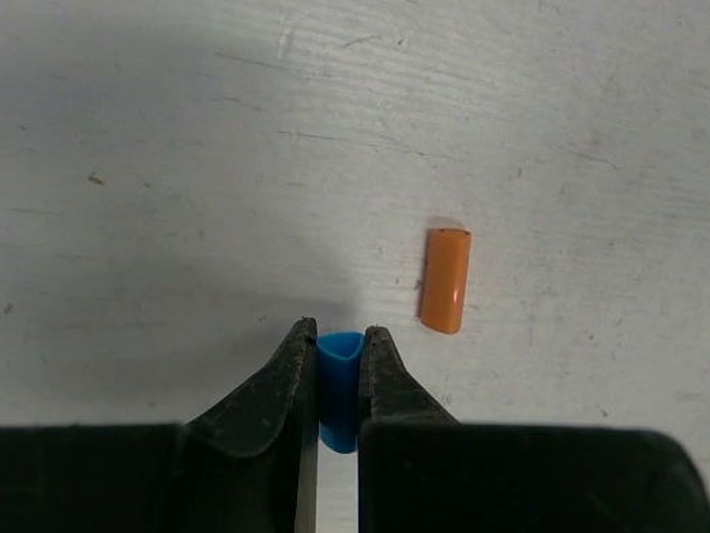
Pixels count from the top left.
Question: What's the camera depth reading for the blue cap at (338, 372)?
(A) 0.24 m
(B) 0.13 m
Answer: B

Question: So how far away from us is point (567, 393) in this picture?
(A) 0.10 m
(B) 0.03 m
(C) 0.19 m
(D) 0.05 m
Answer: C

Question: I need to know which of the orange cap at (444, 280) and point (205, 11) is farther from the camera.
(A) point (205, 11)
(B) the orange cap at (444, 280)
Answer: B

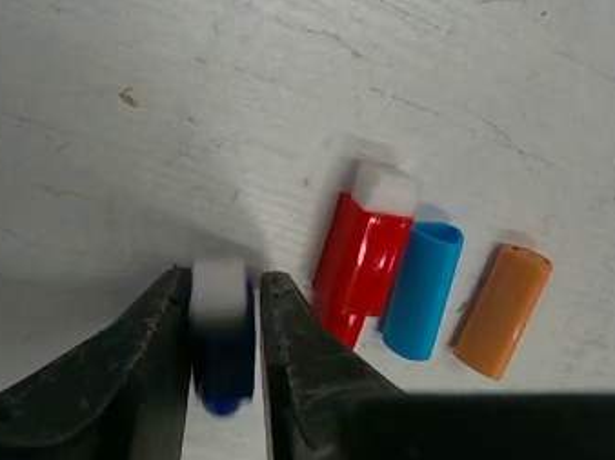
Question: What's the camera depth reading for the red cap at (361, 268)?
(A) 0.24 m
(B) 0.09 m
(C) 0.15 m
Answer: C

Question: So how far away from us is the orange cap at (501, 310) in this picture?
(A) 0.10 m
(B) 0.30 m
(C) 0.17 m
(D) 0.51 m
Answer: C

Question: I need to know which of point (201, 377) and the blue cap at (421, 291) is farther from the camera.
(A) point (201, 377)
(B) the blue cap at (421, 291)
Answer: B

